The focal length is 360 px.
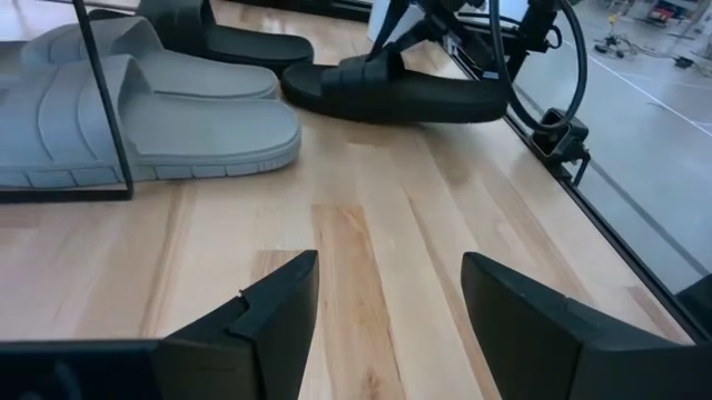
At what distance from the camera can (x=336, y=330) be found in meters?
0.202

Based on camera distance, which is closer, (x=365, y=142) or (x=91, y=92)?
(x=91, y=92)

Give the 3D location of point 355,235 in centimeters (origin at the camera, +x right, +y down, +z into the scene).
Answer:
(-0.3, 2.2, 25.0)

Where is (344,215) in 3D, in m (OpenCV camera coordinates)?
(-0.011, 0.008, 0.260)

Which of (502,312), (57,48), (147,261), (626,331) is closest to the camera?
(626,331)

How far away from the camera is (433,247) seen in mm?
254

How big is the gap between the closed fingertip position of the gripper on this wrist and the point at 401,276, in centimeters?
12.8

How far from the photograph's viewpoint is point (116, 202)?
0.776 feet

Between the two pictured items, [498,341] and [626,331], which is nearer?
[626,331]

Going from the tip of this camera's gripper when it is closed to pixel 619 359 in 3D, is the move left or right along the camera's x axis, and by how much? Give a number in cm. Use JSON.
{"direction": "right", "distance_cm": 2.6}

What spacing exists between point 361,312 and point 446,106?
0.801ft

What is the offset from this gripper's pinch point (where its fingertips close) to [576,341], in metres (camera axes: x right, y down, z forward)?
(0.025, 0.004, -0.051)

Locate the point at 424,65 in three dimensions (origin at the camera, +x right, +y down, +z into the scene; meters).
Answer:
(0.101, -0.214, 0.555)

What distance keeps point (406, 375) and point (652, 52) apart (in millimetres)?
3868

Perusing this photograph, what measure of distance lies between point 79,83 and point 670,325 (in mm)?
441

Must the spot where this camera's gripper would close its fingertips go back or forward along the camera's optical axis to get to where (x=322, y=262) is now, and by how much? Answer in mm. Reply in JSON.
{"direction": "forward", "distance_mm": 121}

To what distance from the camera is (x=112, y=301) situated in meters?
0.192

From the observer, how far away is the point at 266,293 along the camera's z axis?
0.076m

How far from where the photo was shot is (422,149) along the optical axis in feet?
1.092

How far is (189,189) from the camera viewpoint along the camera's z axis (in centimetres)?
25.4

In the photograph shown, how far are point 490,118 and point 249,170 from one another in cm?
25.4

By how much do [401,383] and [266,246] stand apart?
0.375 ft

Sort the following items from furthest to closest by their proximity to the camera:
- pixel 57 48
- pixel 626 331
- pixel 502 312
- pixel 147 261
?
pixel 57 48 → pixel 147 261 → pixel 502 312 → pixel 626 331

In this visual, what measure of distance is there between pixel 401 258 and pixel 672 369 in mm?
201

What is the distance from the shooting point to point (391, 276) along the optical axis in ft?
0.760

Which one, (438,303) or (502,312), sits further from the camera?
(438,303)

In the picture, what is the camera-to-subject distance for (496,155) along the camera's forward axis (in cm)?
35.1
